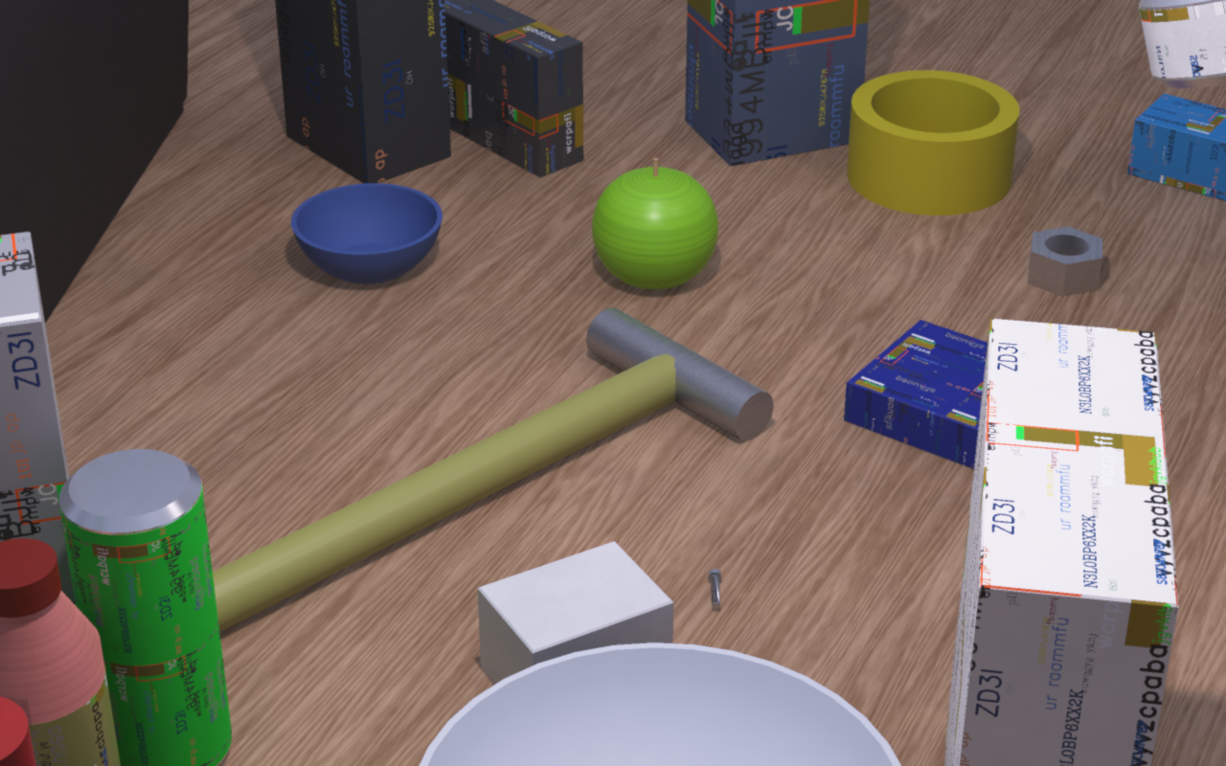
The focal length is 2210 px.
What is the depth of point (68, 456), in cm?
108.4
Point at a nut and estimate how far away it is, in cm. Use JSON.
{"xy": [1065, 260], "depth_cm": 120.9}
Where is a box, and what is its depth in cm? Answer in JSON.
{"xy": [514, 85], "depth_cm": 132.1}
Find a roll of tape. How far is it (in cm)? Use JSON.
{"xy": [930, 158], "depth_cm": 127.7}
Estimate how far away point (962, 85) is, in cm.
134.0
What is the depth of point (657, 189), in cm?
118.9
